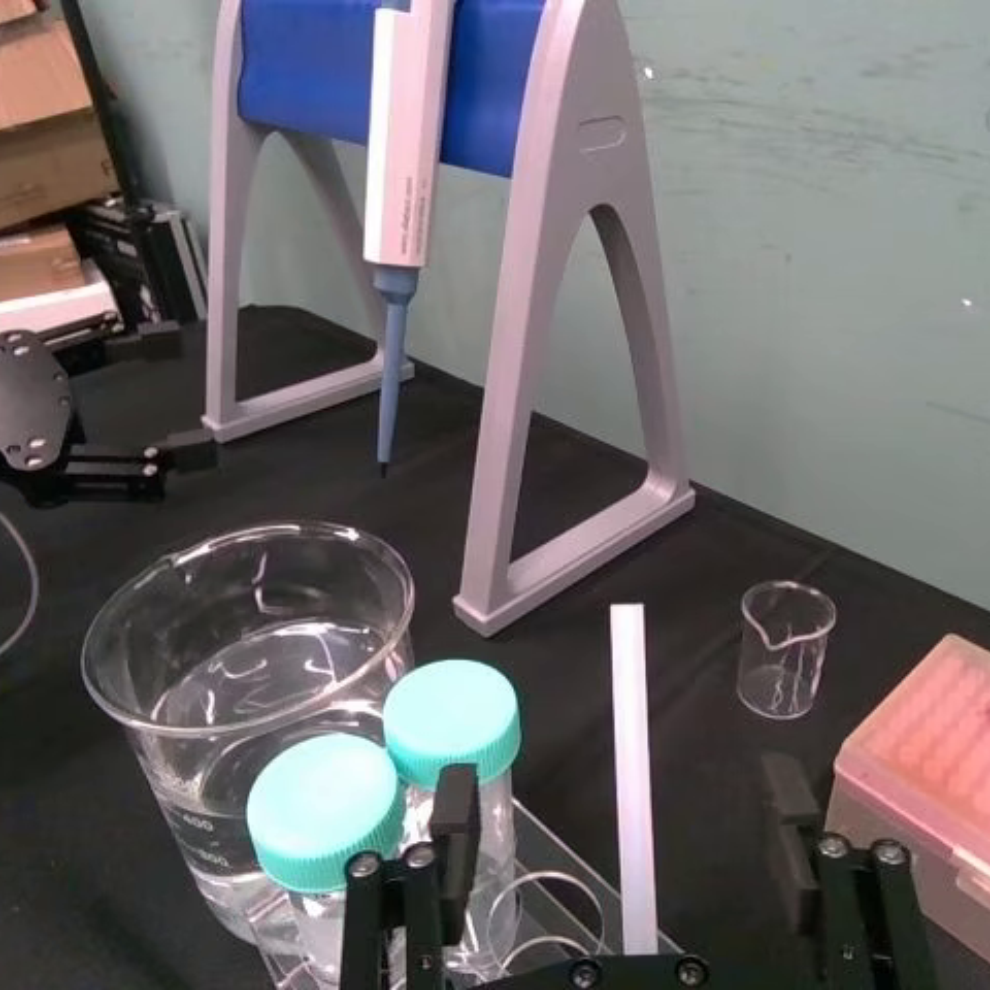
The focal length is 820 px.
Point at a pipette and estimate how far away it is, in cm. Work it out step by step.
Pixel: (413, 29)
Endpoints: (366, 233), (428, 239)
Size in the image = sqrt((428 - 366)^2 + (239 - 233)^2) = 62 px
Actual size: about 2.7 cm
Depth = focal length * actual size / size in the image = 820 * 2.7 / 62 = 35.7 cm
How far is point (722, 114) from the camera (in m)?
0.68
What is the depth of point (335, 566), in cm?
27.8
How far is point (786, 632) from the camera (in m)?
0.36
